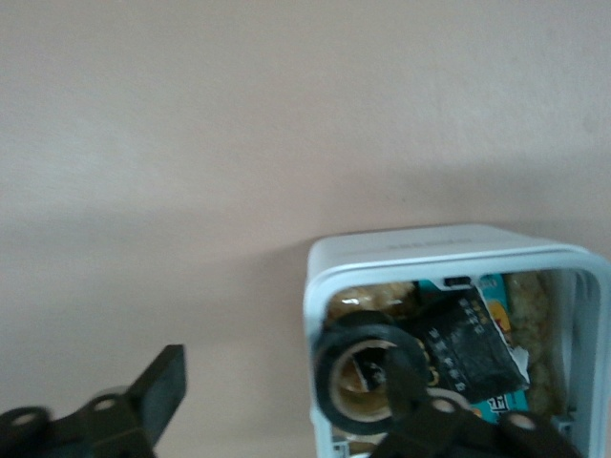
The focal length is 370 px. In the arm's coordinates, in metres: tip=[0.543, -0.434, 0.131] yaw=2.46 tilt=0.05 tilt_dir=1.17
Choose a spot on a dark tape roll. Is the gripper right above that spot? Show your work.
Dark tape roll: at (361, 331)
Spot straight below the gripper: (293, 288)
Error right in the picture ≈ 0.034 m
Error up in the picture ≈ 0.019 m (as if seen from straight overhead; perspective puts the point's pixel below the landing spot)
Picture right, in the arm's axes = (cos(yaw), sin(yaw)) = (cos(2.46), sin(2.46)) = (-0.777, 0.630)
Picture up, in the arm's axes = (-sin(yaw), cos(yaw)) = (-0.630, -0.777)
Move = error right × picture right + error up × picture up = 0.034 × (-0.777, 0.630) + 0.019 × (-0.630, -0.777) = (-0.038, 0.007) m
Target = tip + move = (0.543, -0.434) + (-0.038, 0.007) = (0.505, -0.427) m
Distance to move = √((-0.038)² + 0.007²) = 0.039 m
Lined up (within 0.02 m)? 0.039 ≥ 0.02, so no
